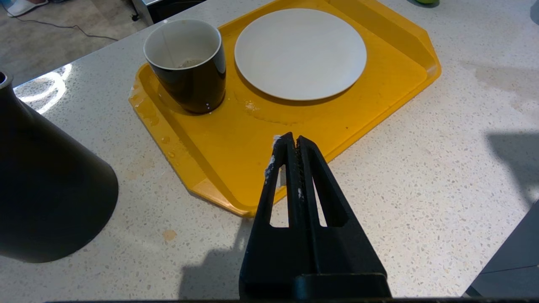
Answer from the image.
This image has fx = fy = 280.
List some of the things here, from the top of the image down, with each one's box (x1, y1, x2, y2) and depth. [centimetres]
yellow tray: [129, 0, 441, 216]; 36.3 cm
white plate: [235, 9, 366, 101]; 44.6 cm
black cup: [144, 19, 226, 114]; 38.2 cm
black vase: [0, 72, 118, 263]; 26.5 cm

